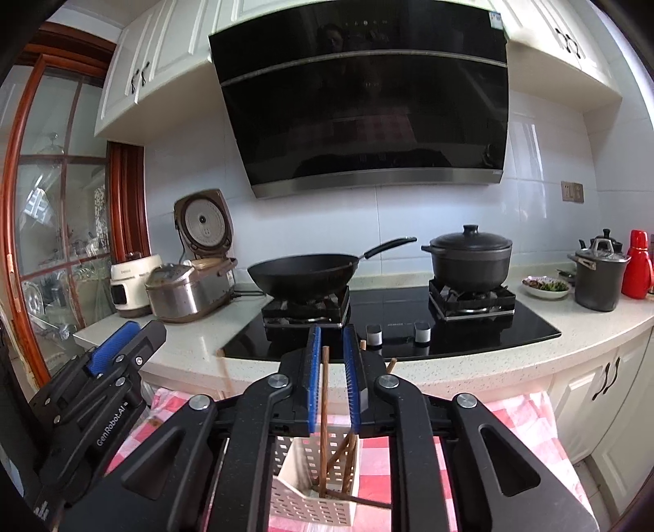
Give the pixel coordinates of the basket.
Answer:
[315, 506]

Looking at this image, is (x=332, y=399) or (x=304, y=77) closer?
(x=332, y=399)

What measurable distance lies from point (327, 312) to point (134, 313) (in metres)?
0.771

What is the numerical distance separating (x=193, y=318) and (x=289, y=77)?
2.614ft

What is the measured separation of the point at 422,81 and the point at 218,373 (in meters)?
0.904

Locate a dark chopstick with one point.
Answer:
(324,413)

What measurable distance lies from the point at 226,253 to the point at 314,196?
1.441 feet

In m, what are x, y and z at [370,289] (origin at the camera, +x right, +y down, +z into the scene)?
(0.151, 0.067, 0.888)

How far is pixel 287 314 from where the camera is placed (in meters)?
0.645

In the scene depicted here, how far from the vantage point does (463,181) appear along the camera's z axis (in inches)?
29.25

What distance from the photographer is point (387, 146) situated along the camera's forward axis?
0.704 metres

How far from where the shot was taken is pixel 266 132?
0.699 metres

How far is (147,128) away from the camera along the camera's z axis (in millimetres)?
820

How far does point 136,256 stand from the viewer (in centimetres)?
81.6

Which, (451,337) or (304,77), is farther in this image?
(304,77)

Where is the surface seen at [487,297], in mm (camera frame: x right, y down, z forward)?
(401, 66, 547)

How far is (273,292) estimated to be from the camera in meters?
0.633

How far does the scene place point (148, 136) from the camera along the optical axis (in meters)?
0.913

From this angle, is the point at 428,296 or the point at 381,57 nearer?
the point at 381,57
